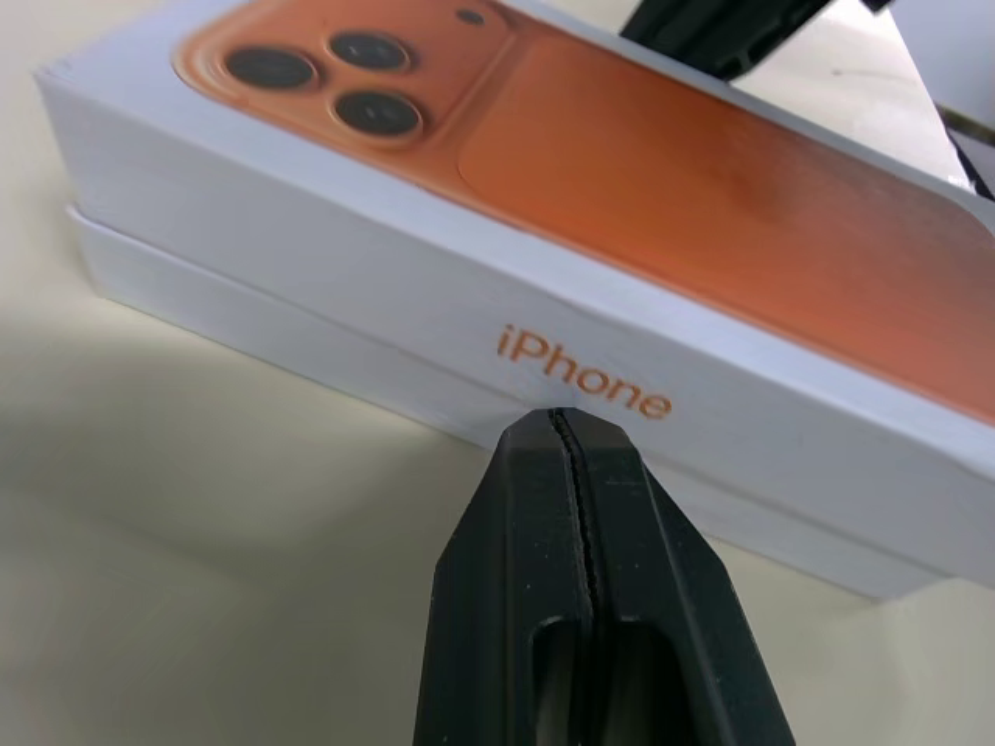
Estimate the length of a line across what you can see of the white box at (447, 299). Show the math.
Physical size ≈ 16.0 cm
Endpoints: (40, 76), (947, 574)
Size in the image = √((947 - 40)² + (574 - 76)²) = 1035 px
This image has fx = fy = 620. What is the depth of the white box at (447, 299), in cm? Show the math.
Depth = focal length × physical size / size in the image = 620 × 16.0 / 1035 = 9.6 cm
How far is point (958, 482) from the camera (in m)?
0.085
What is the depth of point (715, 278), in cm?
8.9
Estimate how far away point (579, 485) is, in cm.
7.0
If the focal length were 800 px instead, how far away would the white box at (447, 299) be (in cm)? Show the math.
Depth = focal length × physical size / size in the image = 800 × 16.0 / 1035 = 12.4 cm
